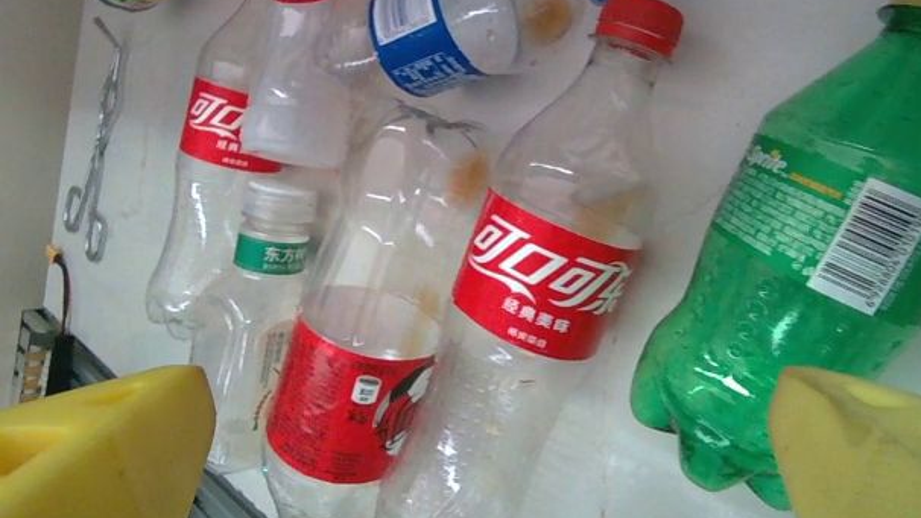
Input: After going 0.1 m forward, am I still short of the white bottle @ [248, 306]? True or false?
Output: True.
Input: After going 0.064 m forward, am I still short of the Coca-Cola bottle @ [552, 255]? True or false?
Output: True.
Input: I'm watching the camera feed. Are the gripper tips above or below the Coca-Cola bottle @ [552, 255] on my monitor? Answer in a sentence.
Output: The gripper tips appear below the Coca-Cola bottle @ [552, 255] in the photo.
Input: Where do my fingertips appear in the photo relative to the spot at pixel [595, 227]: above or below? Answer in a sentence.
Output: The fingertips appear below the spot at pixel [595, 227] in the photo.
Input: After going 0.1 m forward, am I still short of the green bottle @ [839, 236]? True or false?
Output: False.
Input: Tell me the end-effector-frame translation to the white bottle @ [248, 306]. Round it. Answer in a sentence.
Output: The fingertips will meet the white bottle @ [248, 306] after a gripper-frame move of 0.13 m to the left, 0.13 m down and 0.19 m forward.
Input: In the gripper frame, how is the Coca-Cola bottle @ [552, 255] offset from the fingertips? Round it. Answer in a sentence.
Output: The hand-frame displacement from the fingertips to the Coca-Cola bottle @ [552, 255] is 0.02 m to the right, 0.04 m down and 0.10 m forward.
